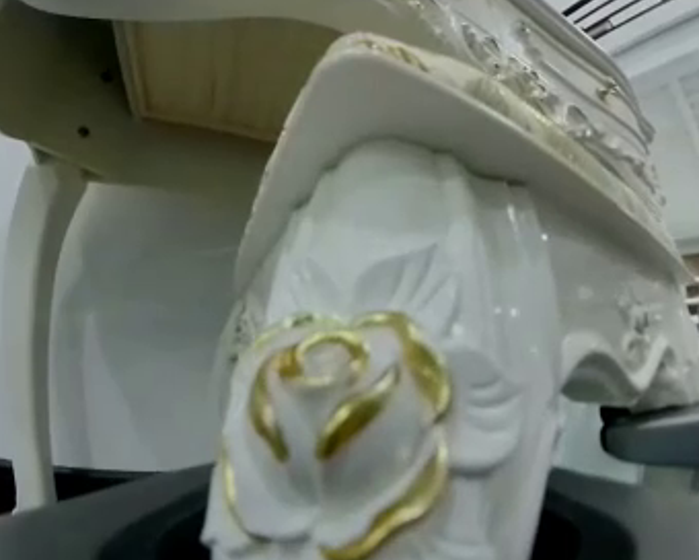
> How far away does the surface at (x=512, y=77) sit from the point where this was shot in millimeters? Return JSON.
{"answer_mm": 202}
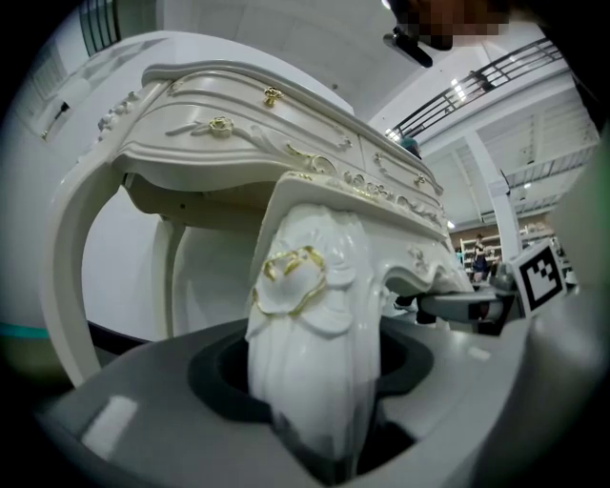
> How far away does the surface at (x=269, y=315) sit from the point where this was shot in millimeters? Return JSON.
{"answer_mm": 71}
